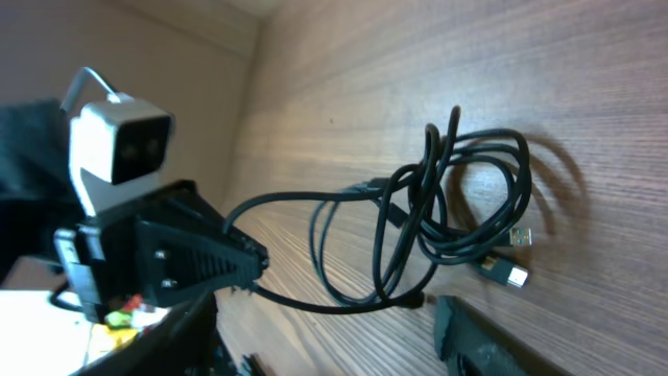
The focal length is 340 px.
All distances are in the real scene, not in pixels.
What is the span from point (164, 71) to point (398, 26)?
0.63 metres

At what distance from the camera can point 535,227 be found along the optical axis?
0.24 meters

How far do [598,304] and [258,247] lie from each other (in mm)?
210

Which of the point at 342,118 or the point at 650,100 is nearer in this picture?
the point at 650,100

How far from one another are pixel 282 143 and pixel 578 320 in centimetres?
52.6

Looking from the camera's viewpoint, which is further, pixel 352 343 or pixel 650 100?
pixel 352 343

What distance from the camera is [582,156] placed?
224 mm

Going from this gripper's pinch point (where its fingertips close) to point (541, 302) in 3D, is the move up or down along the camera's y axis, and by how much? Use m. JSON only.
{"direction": "down", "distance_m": 0.044}

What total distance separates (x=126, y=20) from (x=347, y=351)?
0.84m

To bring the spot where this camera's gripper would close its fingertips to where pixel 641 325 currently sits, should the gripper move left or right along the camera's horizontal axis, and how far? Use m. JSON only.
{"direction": "right", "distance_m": 0.173}

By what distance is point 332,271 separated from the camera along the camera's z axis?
43.9 centimetres

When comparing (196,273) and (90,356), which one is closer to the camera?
(196,273)

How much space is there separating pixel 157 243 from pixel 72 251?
0.137 ft

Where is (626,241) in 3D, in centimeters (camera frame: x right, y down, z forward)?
(17.5, 3.2, 19.7)

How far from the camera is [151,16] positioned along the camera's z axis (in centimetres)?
78.6

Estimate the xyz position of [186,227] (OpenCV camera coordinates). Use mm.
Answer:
(-87, 24, 204)

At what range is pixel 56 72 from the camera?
713mm

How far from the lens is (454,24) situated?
33.6 cm

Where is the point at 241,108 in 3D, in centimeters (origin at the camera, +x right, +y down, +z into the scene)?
(-24.0, -21.4, 91.2)

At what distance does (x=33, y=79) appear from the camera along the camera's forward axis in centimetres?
69.6

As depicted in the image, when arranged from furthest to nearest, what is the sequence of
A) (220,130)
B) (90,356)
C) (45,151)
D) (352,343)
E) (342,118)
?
1. (90,356)
2. (220,130)
3. (342,118)
4. (352,343)
5. (45,151)

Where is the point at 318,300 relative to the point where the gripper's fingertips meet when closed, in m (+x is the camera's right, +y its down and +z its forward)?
(-0.016, 0.116, 0.358)

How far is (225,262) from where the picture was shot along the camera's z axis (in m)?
0.20

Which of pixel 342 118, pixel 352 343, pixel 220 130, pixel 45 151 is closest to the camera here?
pixel 45 151

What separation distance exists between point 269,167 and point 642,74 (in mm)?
569

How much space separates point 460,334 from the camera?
0.08 metres

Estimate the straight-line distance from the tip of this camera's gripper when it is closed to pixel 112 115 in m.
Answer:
0.16
